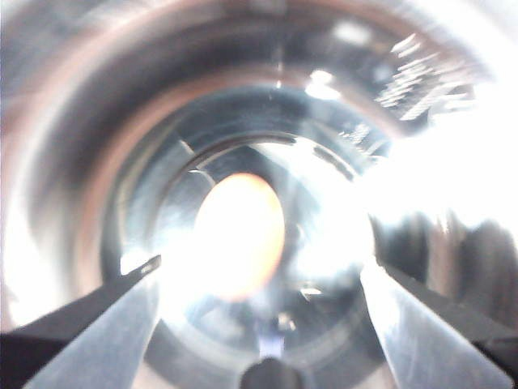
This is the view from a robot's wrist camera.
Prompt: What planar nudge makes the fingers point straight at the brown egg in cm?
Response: left 1 and up 0

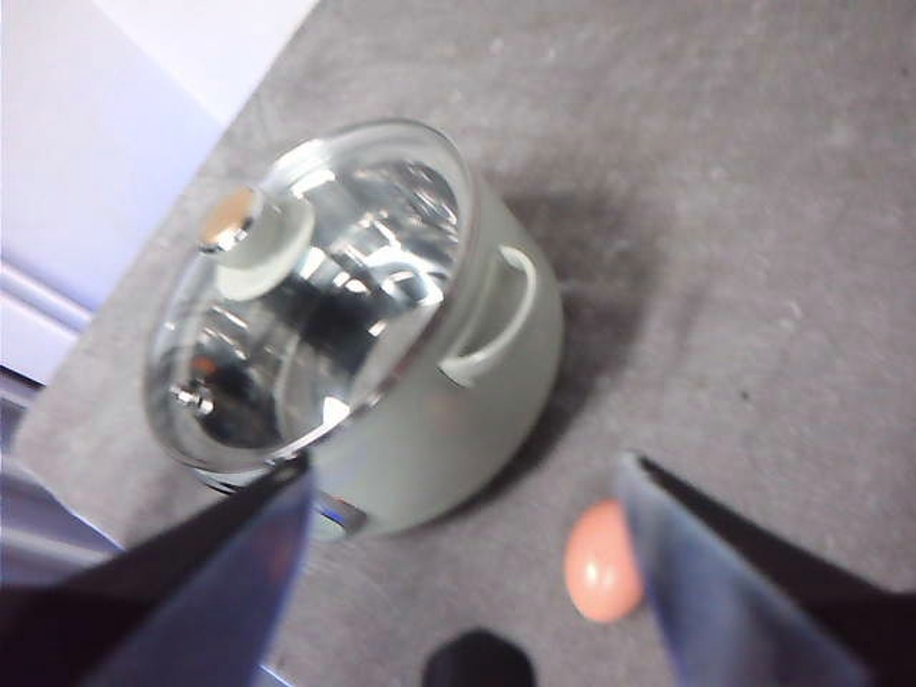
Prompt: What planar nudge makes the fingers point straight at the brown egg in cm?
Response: right 6 and down 14

